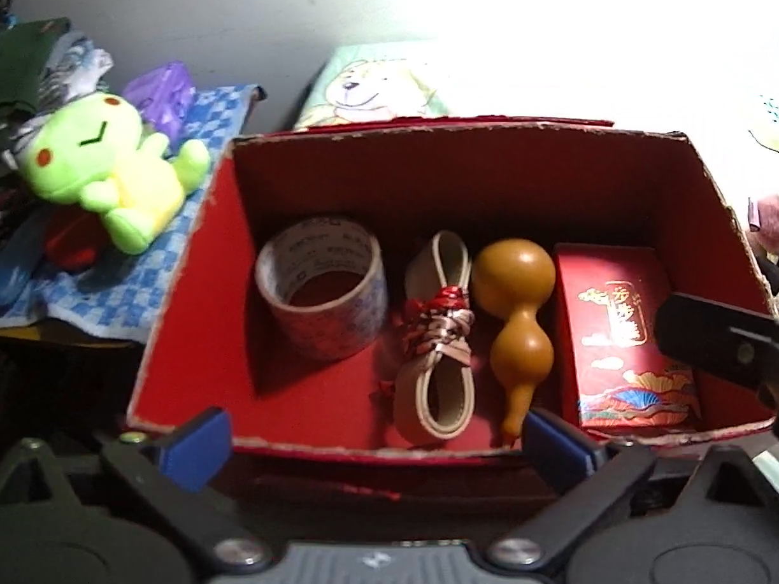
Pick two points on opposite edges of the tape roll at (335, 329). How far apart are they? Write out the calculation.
True size ≈ 9.7 cm
Edges: (294, 225), (365, 346)
Apparent size = √((365 - 294)² + (346 - 225)²) = 140 px
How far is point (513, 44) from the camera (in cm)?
57.1
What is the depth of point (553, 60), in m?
0.539
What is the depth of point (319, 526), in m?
0.258
